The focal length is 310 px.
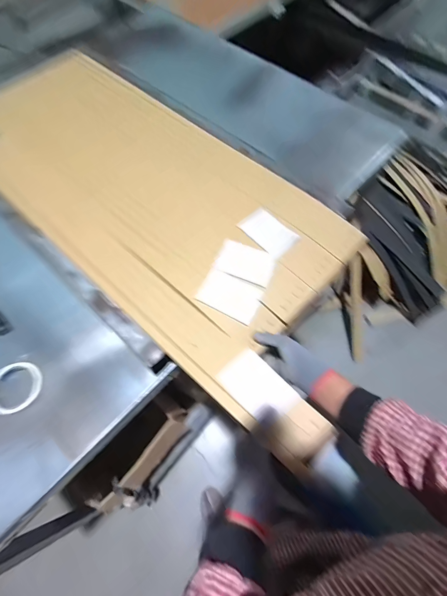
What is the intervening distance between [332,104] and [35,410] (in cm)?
105.9

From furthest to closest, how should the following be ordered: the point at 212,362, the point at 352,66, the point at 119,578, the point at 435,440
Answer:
the point at 352,66, the point at 119,578, the point at 212,362, the point at 435,440

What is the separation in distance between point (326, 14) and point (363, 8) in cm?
55.0

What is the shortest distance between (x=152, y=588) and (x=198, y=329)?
1.443m

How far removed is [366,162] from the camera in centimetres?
91.0

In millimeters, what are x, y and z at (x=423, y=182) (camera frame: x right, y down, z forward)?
(816, -474, 1252)

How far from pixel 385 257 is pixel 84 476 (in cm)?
130.1

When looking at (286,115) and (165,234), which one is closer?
(165,234)

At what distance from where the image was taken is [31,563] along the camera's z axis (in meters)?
1.139

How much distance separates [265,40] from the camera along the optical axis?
5.798 ft

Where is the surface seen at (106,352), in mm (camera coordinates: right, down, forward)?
(-239, 111, 625)

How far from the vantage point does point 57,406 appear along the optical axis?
58.0cm

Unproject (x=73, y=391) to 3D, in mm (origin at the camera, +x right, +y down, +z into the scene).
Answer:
(-292, 181, 597)

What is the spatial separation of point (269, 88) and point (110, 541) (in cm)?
185.9

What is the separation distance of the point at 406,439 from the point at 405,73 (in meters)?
2.040

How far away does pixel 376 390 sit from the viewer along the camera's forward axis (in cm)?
161.1

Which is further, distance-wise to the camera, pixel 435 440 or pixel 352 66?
pixel 352 66

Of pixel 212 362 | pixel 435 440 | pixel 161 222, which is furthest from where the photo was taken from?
pixel 161 222

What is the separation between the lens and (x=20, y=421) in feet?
1.826

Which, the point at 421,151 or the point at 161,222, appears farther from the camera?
the point at 421,151

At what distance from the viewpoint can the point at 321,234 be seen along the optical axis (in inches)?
25.08

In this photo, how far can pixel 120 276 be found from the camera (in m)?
0.601

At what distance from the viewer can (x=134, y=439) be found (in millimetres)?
951
